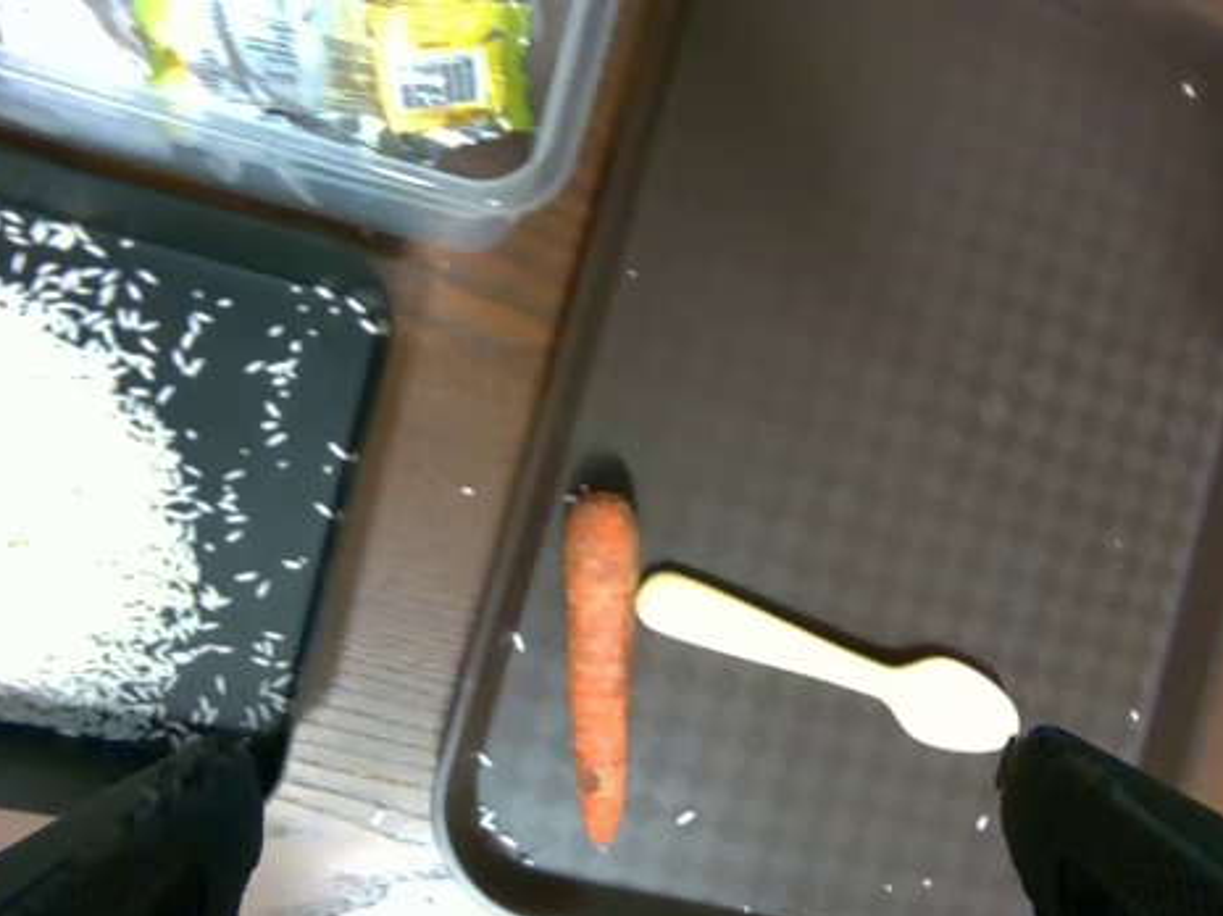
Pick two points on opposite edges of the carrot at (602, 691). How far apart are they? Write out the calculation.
True span ≈ 13.0 cm
Endpoints: (602, 493), (602, 848)
Span in pixels = 848 - 493 = 355 px
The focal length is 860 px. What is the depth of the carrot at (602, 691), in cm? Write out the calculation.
Depth = focal length · true span / span in pixels = 860 · 13.0 / 355 = 31.5 cm
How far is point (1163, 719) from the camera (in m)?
0.360
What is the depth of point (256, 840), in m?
0.097
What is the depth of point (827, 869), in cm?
33.6
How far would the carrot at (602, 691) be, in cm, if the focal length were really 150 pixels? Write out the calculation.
Depth = focal length · true span / span in pixels = 150 · 13.0 / 355 = 5.5 cm
